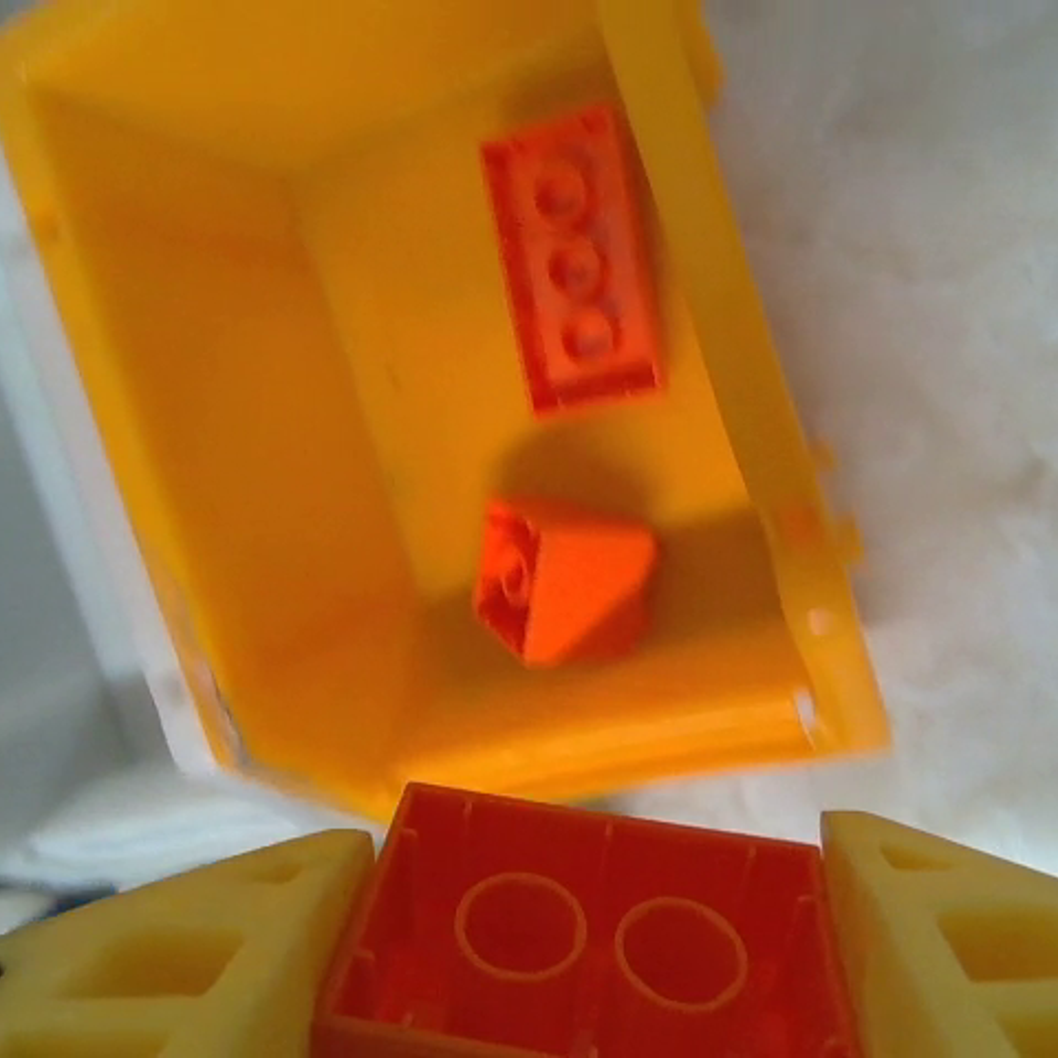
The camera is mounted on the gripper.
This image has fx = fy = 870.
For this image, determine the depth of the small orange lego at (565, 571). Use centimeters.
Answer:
19.4 cm
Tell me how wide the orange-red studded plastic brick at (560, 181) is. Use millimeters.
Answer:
31 mm
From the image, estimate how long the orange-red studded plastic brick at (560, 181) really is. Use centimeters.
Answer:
6.1 cm
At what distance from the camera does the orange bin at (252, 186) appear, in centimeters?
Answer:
20.6 cm
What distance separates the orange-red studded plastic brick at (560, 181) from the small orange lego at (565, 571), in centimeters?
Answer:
8.5 cm
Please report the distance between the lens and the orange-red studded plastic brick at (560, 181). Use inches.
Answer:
7.4 in
